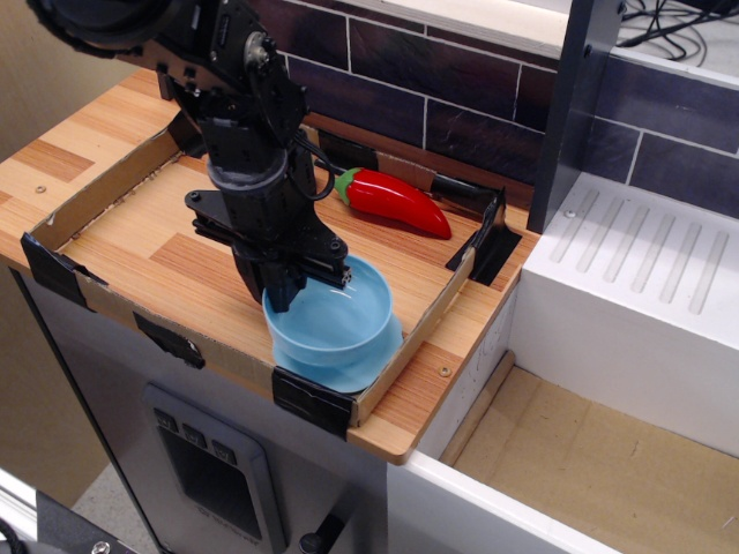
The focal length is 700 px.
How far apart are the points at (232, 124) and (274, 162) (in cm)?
3.6
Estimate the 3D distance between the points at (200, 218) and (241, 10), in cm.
16.0
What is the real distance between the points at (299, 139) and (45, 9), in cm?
14.5
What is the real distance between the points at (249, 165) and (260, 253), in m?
0.079
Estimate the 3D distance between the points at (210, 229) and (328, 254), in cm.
8.3
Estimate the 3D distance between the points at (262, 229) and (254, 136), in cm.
6.2
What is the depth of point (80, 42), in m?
0.250
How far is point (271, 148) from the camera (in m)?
0.335
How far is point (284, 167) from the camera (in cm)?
34.0
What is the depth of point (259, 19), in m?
0.289
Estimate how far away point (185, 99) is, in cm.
31.4
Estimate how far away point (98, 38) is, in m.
0.219
